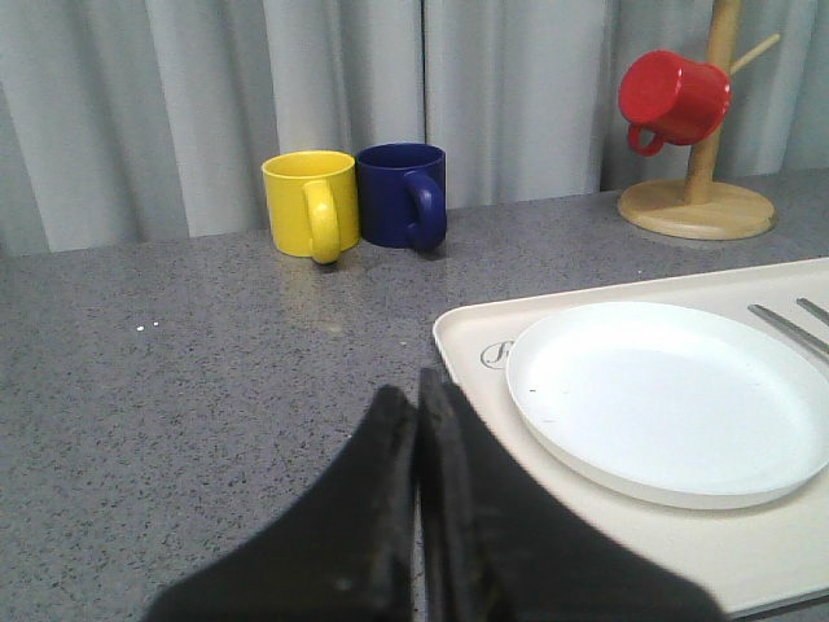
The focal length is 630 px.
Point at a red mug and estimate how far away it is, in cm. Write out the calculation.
Position in the image: (675, 96)
Edges: (664, 51), (687, 144)
Apparent span = √((687 - 664)² + (144 - 51)²) = 96 px
Physical span ≈ 8.7 cm
Depth = focal length · physical span / apparent span = 630 · 8.7 / 96 = 57.1 cm
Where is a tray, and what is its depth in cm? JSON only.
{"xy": [760, 556], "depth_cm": 29.2}
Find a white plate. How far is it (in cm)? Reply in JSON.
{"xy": [675, 404], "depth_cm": 38.8}
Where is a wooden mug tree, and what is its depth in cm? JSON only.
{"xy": [694, 207], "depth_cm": 64.9}
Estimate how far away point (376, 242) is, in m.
0.630
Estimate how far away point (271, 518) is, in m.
0.318
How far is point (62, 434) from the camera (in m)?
0.394
